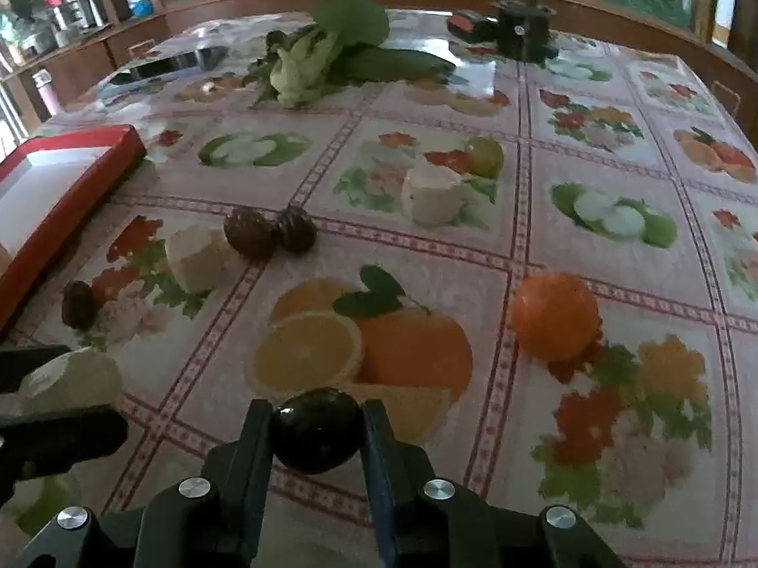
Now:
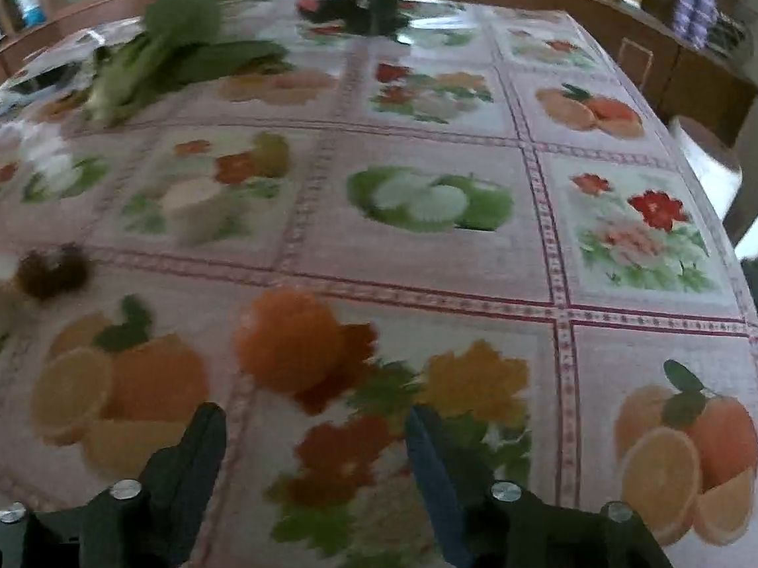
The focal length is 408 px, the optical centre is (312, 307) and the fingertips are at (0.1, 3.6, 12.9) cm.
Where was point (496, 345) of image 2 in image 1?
[682, 339]
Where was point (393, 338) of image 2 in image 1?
[612, 325]
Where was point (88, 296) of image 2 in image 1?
[315, 262]
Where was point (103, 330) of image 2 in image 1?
[343, 295]
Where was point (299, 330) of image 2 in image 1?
[577, 305]
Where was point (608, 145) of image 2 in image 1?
[733, 186]
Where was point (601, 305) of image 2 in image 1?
[744, 315]
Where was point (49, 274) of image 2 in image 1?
[269, 235]
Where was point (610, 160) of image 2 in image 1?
[736, 199]
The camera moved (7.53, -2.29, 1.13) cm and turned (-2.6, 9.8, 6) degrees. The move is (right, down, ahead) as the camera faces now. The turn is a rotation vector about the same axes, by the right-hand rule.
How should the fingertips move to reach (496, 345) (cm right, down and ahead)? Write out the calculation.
In image 1: (682, 339)
Lens distortion: too large to triangulate
Estimated depth ≈ 14.3 cm
Right of the camera ≈ 7.0 cm
Down from the camera ≈ 1.5 cm
From the fingertips = (right, down, depth) − fingertips = (7.0, 1.5, 14.3) − (0.1, 3.6, 12.9) = (6.9, -2.1, 1.4) cm
Is that point where the fingertips would close? no
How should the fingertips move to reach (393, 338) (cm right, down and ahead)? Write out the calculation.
In image 1: (612, 325)
Lens distortion: too large to triangulate
Estimated depth ≈ 15.1 cm
Right of the camera = (x − centre x) × depth ÷ focal length = (393 − 312) × 15.1 ÷ 408 = 3.0 cm
Down from the camera = (y − centre y) × depth ÷ focal length = (338 − 307) × 15.1 ÷ 408 = 1.1 cm
From the fingertips = (right, down, depth) − fingertips = (3.0, 1.1, 15.1) − (0.1, 3.6, 12.9) = (2.9, -2.5, 2.2) cm
Is that point where the fingertips would close? no
